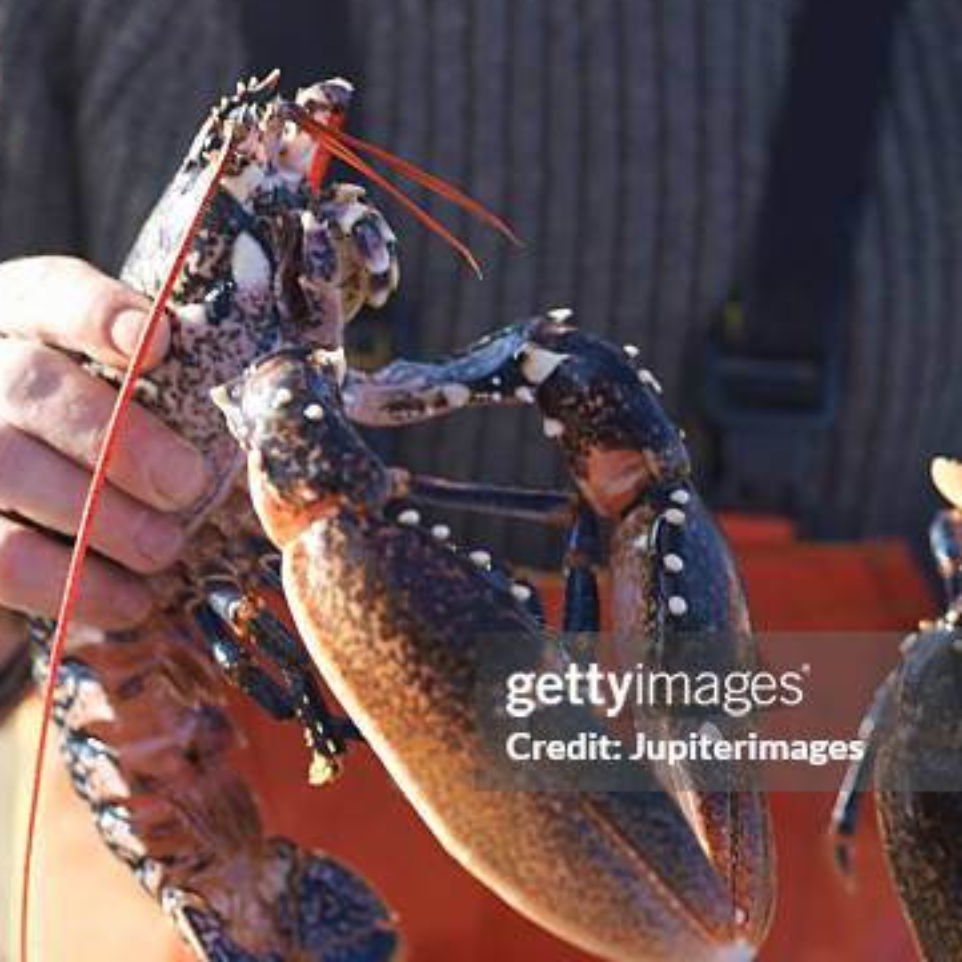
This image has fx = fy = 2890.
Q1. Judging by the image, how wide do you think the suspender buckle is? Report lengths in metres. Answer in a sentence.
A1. To fit around the suspender buckle, the fingers should spread 0.044 metres.

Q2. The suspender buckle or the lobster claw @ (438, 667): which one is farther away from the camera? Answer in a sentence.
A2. Comparing the lobster claw @ (438, 667) and the suspender buckle, the more distant object is the suspender buckle.

